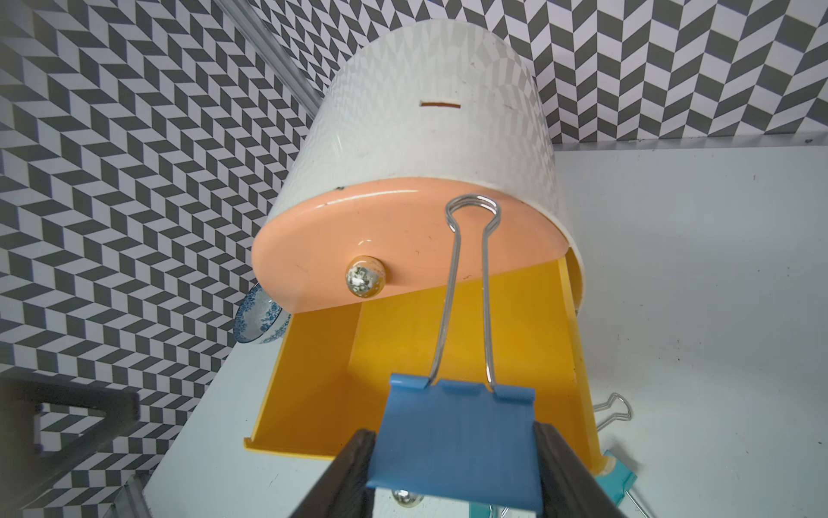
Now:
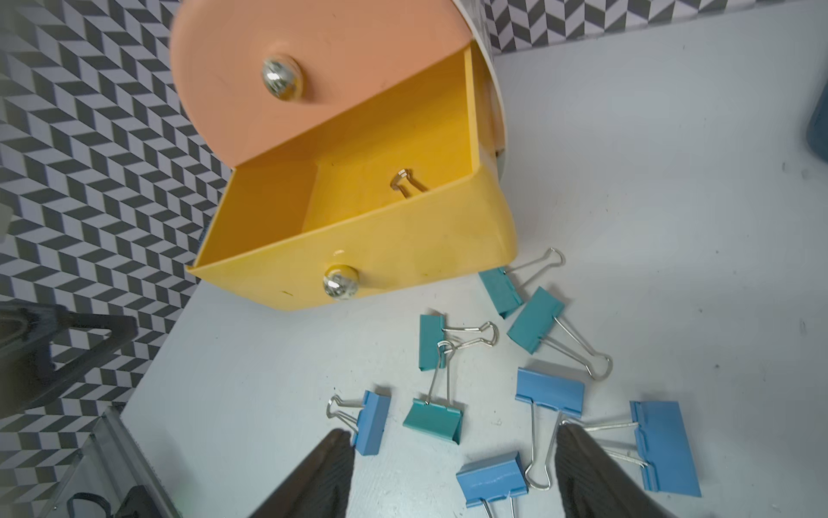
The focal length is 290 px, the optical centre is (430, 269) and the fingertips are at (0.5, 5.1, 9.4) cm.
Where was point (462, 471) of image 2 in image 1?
out of view
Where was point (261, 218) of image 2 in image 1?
[314, 358]
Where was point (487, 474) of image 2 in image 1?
out of view
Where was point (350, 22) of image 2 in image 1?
[445, 240]
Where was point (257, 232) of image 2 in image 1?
[310, 375]
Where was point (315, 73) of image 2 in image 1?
[397, 267]
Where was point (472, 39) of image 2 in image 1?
[568, 249]
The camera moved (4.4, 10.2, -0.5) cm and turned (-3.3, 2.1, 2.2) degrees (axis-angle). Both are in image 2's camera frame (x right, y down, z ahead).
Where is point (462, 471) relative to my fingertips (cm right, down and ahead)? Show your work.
Match in image 1: out of view, so can't triangulate
Depth ≈ 22.3 cm
Right of the camera ≈ 2.3 cm
Down from the camera ≈ 14.5 cm
From the fingertips = (right, down, depth) - fingertips = (2.3, 14.5, 22.3) - (0.5, 5.1, 9.4) = (1.8, 9.4, 12.9) cm
Is that point where the fingertips would close? no
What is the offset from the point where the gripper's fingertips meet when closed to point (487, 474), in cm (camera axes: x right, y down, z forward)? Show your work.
Match in image 1: out of view, so can't triangulate
Depth ≈ 21.0 cm
Right of the camera ≈ 4.0 cm
Down from the camera ≈ 13.9 cm
From the fingertips = (right, down, depth) - fingertips = (4.0, 13.9, 21.0) - (0.5, 5.1, 9.4) = (3.5, 8.8, 11.6) cm
Is that point where the fingertips would close? no
